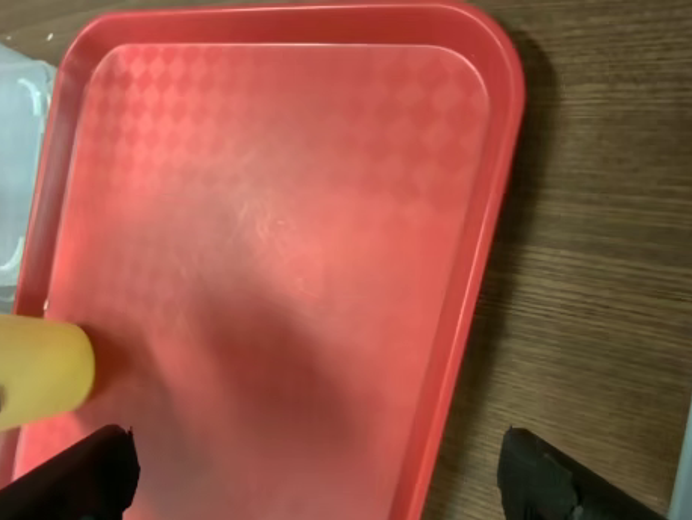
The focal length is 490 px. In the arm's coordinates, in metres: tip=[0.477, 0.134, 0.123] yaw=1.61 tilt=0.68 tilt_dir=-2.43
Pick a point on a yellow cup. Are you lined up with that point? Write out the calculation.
Yellow cup: pixel (14, 354)
Where the gripper would land if lowered vertically: (442, 380)
Error right in the image ≈ -0.226 m
Error up in the image ≈ 0.002 m
Image right, in the arm's axes = (cos(yaw), sin(yaw)) = (cos(1.61), sin(1.61)) = (-0.039, 0.999)
Image up, in the arm's axes = (-sin(yaw), cos(yaw)) = (-0.999, -0.039)
Move = error right × image right + error up × image up = -0.226 × (-0.039, 0.999) + 0.002 × (-0.999, -0.039) = (0.007, -0.226) m
New position = tip + move = (0.477, 0.134) + (0.007, -0.226) = (0.484, -0.092) m
Distance to move = √(0.007² + (-0.226)²) = 0.226 m
Lined up (within 0.02 m)? 0.226 ≥ 0.02, so no
